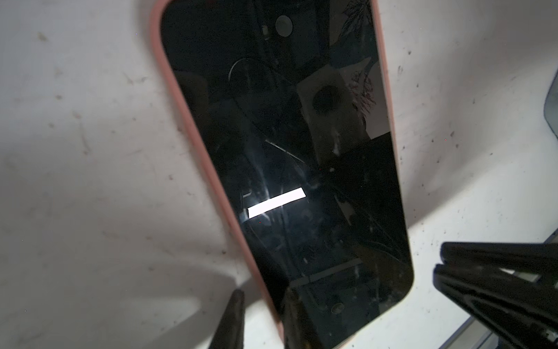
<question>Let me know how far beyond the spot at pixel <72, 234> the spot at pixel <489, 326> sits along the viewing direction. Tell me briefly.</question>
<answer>About 4.7 centimetres further away.</answer>
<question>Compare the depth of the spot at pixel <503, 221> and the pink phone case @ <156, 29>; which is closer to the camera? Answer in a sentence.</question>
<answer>The pink phone case @ <156, 29> is the nearer one.</answer>
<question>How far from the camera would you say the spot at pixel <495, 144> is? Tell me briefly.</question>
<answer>Looks like 16.8 centimetres.</answer>
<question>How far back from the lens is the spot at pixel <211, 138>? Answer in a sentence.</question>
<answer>Its depth is about 7.3 centimetres.</answer>
